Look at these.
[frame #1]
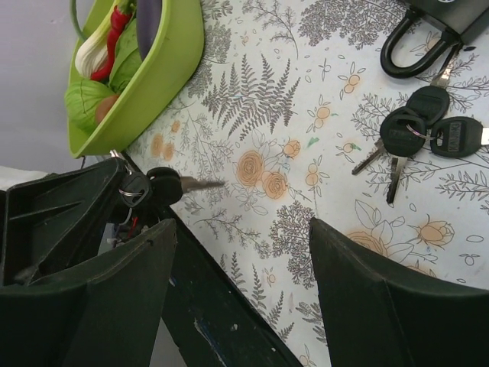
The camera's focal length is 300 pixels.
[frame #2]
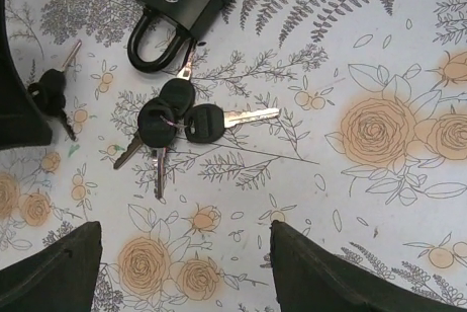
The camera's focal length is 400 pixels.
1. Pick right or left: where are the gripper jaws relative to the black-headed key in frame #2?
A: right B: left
A
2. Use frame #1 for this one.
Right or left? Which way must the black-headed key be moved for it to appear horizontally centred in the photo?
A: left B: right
A
